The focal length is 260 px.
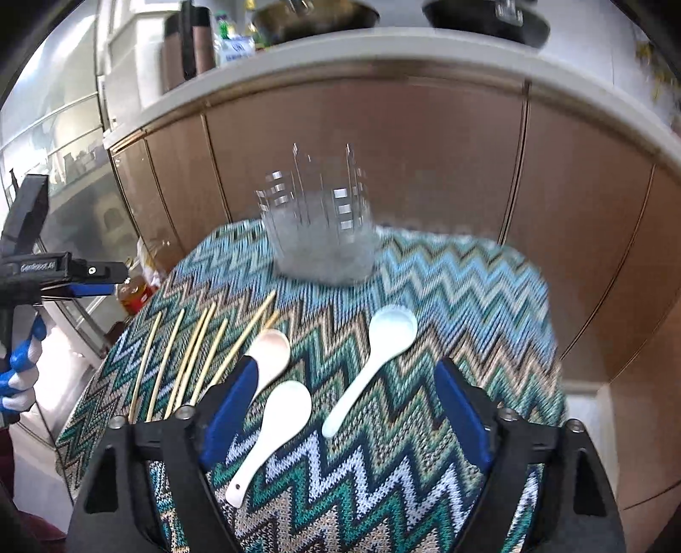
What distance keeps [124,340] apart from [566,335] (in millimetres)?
926

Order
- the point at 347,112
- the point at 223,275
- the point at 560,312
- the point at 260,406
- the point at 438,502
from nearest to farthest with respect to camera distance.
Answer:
1. the point at 438,502
2. the point at 260,406
3. the point at 347,112
4. the point at 223,275
5. the point at 560,312

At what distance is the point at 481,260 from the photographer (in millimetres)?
369

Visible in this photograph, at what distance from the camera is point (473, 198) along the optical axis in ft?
1.230

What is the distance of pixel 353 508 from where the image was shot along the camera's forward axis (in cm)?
16.6

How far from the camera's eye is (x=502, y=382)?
0.237 metres

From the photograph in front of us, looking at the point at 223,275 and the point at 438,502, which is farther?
the point at 223,275

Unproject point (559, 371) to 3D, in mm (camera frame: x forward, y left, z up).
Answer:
(226, -256, -98)

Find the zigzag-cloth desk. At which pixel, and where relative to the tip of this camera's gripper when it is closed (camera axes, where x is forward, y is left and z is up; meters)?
[447,298], offset (0.200, -0.132, 0.025)

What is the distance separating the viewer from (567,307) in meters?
0.433

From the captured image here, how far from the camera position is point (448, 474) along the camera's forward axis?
180 millimetres

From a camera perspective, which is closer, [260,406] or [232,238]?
[260,406]

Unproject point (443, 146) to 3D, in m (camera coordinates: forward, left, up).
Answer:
(0.333, -0.145, 0.214)

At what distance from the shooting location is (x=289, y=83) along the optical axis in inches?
12.49

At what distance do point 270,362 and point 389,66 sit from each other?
42.2cm

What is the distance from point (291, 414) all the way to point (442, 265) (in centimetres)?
29.0

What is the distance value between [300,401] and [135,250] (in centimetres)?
118.0

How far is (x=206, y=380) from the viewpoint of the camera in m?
0.266
